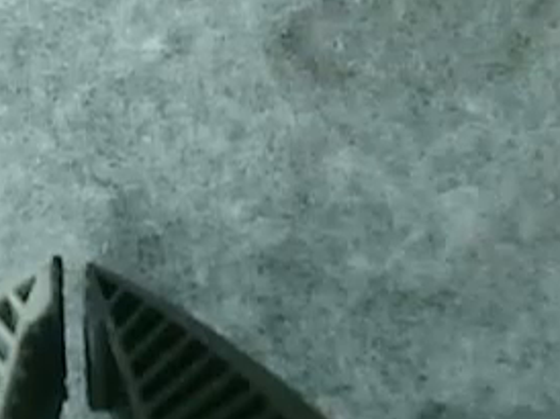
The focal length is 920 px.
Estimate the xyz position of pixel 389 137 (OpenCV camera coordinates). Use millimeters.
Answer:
(17, -11, 147)

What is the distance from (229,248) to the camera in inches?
5.58

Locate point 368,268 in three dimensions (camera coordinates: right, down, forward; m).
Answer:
(0.013, 0.009, 0.143)

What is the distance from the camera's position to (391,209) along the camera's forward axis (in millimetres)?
145

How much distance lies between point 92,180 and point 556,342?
2.92 inches

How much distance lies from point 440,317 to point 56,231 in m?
0.060

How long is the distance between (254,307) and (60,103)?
45 mm

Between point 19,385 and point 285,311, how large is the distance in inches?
1.87

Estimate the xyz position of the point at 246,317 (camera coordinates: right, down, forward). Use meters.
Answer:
(-0.005, 0.017, 0.141)

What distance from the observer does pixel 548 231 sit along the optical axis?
147 millimetres

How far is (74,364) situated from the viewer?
13.6 cm

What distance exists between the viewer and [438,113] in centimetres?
14.8

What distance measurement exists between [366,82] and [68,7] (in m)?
0.050

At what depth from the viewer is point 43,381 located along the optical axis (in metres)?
0.116

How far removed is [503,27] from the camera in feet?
0.498

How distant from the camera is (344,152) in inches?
5.73

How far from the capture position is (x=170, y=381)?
10.8 centimetres

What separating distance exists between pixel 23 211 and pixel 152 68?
0.031 metres
